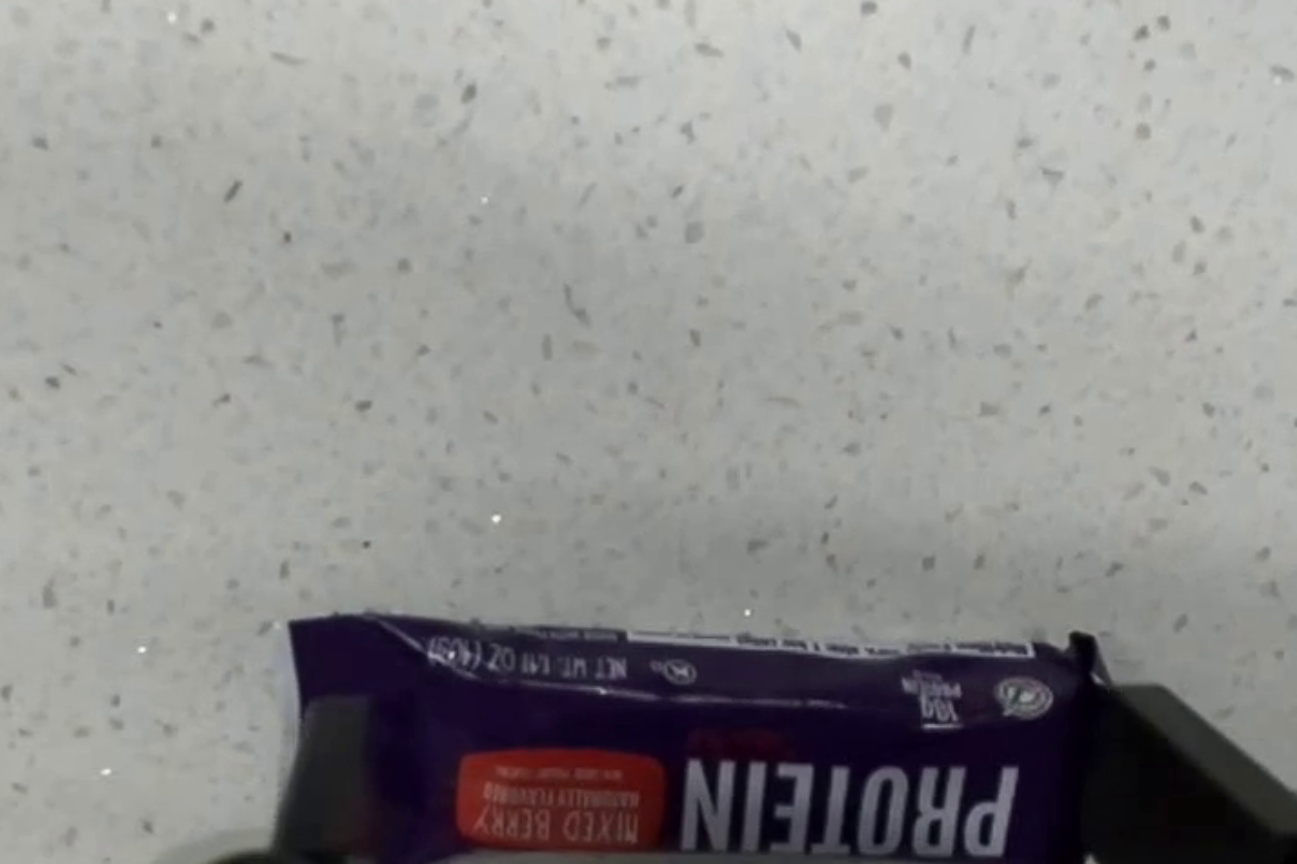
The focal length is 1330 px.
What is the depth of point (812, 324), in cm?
21.8
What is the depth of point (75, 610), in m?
0.231
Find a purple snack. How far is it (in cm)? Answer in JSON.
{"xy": [570, 741], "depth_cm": 22.0}
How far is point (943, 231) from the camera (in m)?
0.213
